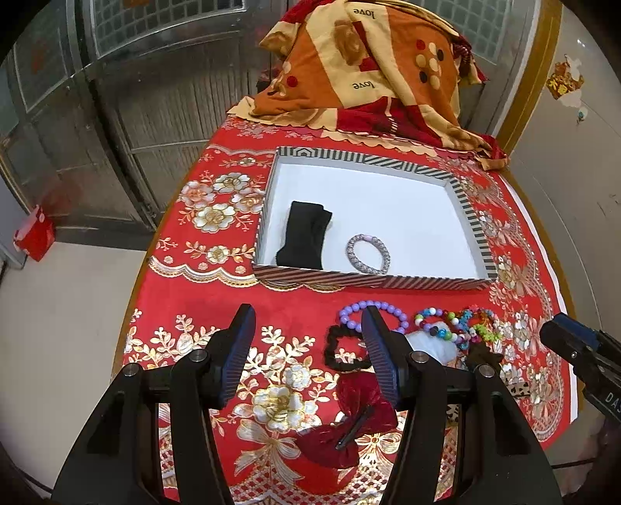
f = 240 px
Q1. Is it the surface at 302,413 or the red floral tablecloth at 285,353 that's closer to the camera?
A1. Pretty sure it's the surface at 302,413.

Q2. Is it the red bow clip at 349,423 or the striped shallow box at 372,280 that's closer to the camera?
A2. Pretty sure it's the red bow clip.

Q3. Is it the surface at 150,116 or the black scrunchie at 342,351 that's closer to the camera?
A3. Pretty sure it's the black scrunchie at 342,351.

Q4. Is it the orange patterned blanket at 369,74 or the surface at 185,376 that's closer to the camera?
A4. Pretty sure it's the surface at 185,376.

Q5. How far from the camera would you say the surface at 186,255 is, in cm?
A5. Estimated at 28.7 centimetres.

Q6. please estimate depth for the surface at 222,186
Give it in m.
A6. I'd say 0.362 metres.

